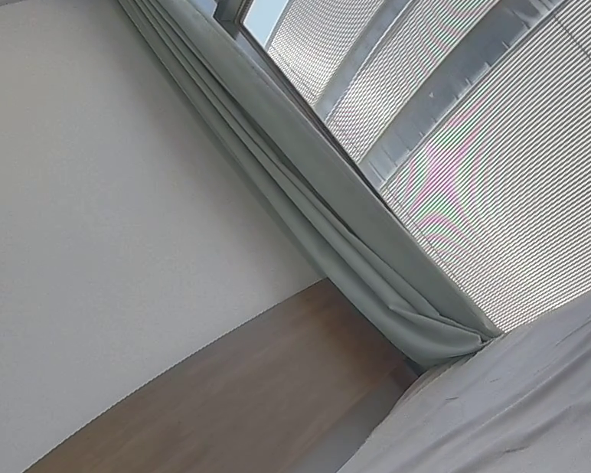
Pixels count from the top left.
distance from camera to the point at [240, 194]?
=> 60.8 in.
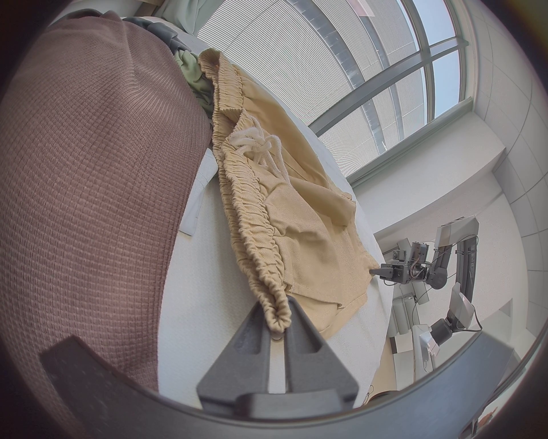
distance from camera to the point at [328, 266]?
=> 5.7 in.
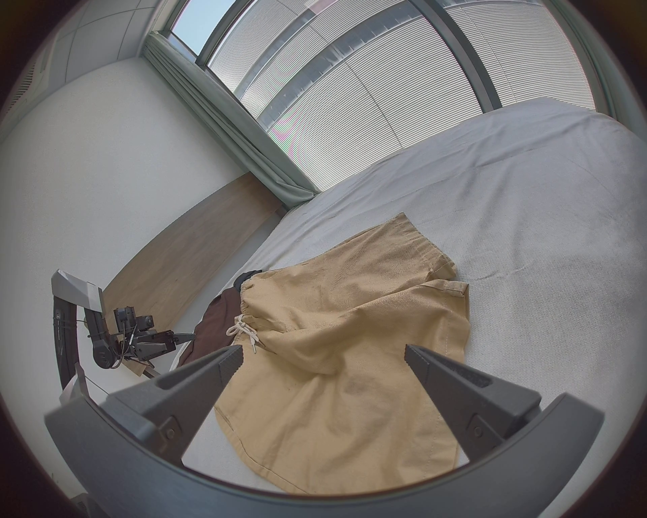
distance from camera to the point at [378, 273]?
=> 10.5 in.
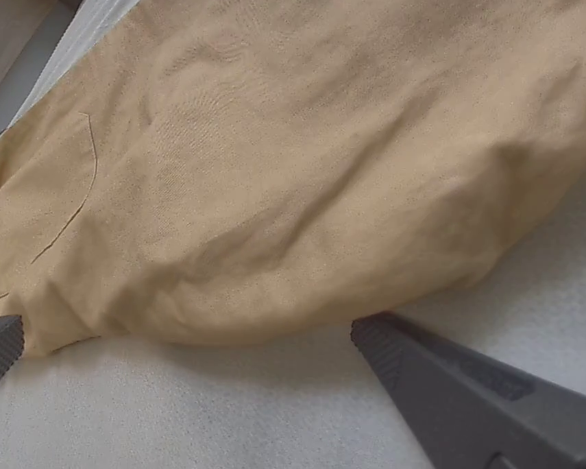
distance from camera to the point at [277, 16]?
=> 5.8 in.
